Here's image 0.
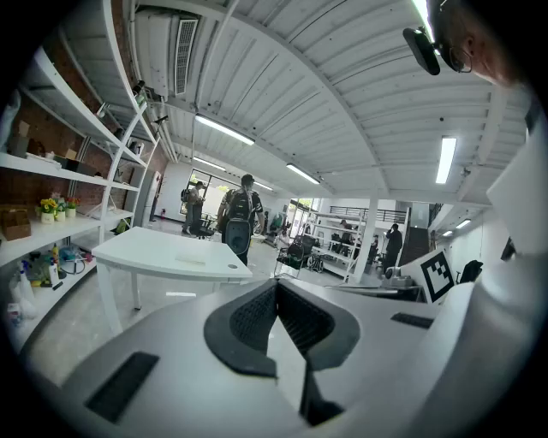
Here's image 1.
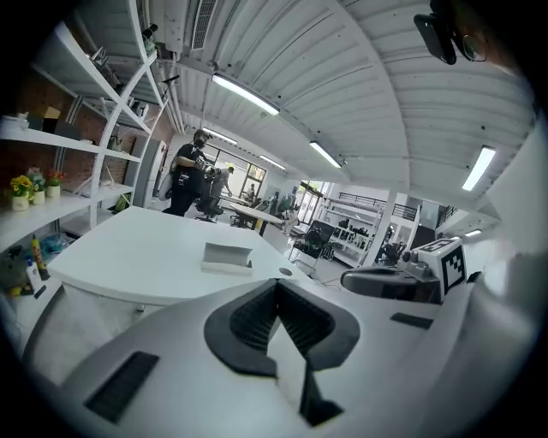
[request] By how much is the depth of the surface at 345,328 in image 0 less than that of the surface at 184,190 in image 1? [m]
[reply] 1.44 m.
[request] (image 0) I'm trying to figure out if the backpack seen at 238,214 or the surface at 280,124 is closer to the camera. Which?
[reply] The backpack seen at 238,214.
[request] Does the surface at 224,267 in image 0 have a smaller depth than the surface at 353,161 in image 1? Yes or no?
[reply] Yes.
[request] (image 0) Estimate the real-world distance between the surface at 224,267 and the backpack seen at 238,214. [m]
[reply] Approx. 1.11 m.
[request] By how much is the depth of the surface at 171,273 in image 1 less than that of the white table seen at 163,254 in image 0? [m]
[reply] 0.29 m.
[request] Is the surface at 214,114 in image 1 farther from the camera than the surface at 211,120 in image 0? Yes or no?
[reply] Yes.
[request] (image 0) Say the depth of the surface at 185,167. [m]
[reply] Approx. 4.72 m.
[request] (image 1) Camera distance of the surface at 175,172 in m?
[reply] Approx. 1.42 m.
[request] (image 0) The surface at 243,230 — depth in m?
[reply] Approx. 1.72 m.
